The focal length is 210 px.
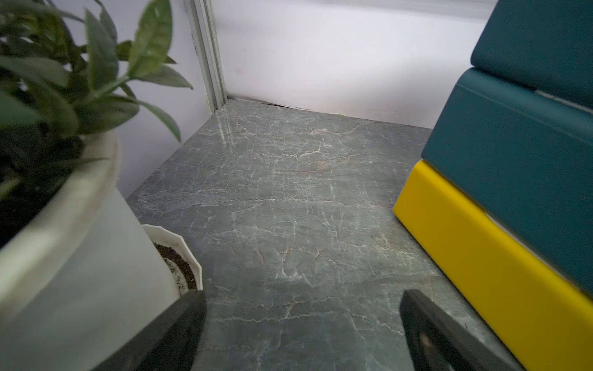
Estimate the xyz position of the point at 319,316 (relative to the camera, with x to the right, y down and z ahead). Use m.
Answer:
(0.017, 0.104, 0.173)

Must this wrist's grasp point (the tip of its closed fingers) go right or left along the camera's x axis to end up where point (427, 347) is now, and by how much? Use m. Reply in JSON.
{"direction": "right", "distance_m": 0.049}

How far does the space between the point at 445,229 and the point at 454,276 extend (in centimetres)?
4.1

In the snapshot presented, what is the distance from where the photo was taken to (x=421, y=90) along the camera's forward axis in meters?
0.386

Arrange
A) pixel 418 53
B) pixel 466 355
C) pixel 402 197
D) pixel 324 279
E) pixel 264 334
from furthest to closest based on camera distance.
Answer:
pixel 418 53
pixel 402 197
pixel 324 279
pixel 264 334
pixel 466 355

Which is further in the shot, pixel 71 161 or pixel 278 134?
pixel 278 134

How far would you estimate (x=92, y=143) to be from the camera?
8.1cm

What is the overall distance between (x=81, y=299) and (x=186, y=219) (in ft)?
0.505

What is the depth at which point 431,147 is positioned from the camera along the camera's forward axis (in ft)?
0.579

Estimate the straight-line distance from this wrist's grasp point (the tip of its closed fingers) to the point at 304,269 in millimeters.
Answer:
109

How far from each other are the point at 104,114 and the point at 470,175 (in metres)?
0.214

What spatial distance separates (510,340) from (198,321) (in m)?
0.217

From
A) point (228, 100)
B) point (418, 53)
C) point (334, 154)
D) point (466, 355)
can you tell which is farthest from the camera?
point (228, 100)

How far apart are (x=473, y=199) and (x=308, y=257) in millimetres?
144

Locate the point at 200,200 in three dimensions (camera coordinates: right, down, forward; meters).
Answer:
(-0.120, 0.021, 0.253)

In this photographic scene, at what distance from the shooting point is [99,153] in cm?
7.9

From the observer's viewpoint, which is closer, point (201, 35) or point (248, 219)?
point (248, 219)

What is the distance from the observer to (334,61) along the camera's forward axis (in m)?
0.385

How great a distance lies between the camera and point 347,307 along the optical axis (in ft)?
0.586

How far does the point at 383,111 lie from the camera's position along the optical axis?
1.374 feet

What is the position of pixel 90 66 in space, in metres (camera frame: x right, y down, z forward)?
(-0.070, -0.037, 0.070)

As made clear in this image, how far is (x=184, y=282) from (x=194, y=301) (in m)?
0.112

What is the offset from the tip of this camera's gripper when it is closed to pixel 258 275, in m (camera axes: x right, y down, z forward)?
(-0.038, 0.031, 0.099)

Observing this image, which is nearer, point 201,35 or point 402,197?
point 402,197

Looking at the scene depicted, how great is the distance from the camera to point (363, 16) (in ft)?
1.114

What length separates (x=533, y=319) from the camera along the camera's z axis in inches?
5.37

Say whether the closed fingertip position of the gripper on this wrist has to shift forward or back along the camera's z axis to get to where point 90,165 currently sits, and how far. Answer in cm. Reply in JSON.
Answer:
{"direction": "back", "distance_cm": 2.1}
